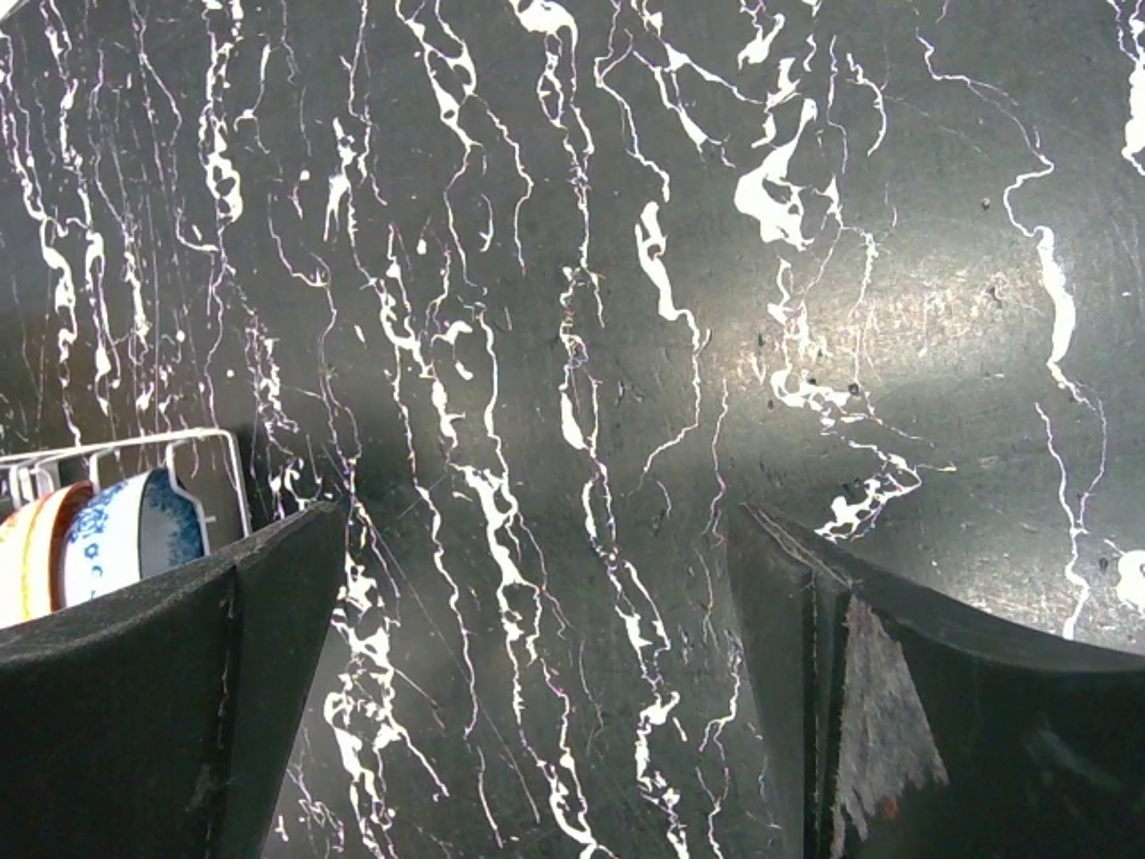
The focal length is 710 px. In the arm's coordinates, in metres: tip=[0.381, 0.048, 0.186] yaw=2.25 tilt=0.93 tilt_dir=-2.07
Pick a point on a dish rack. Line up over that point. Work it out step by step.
Dish rack: pixel (201, 457)
Spot straight below the gripper: (724, 460)
Gap right in the picture: about -0.325 m
Gap up in the picture: about -0.011 m
Picture right, in the arm's axes = (cos(yaw), sin(yaw)) = (cos(2.25), sin(2.25)) = (-0.628, 0.778)
Picture up, in the arm's axes = (-sin(yaw), cos(yaw)) = (-0.778, -0.628)
Move = gap right * picture right + gap up * picture up = -0.325 * (-0.628, 0.778) + (-0.011) * (-0.778, -0.628) = (0.213, -0.246) m
New position = tip + move = (0.381, 0.048) + (0.213, -0.246) = (0.594, -0.198) m
Length of the move = sqrt(0.213^2 + (-0.246)^2) = 0.325 m
Lined up already (within 0.02 m)? 0.325 >= 0.02, so no
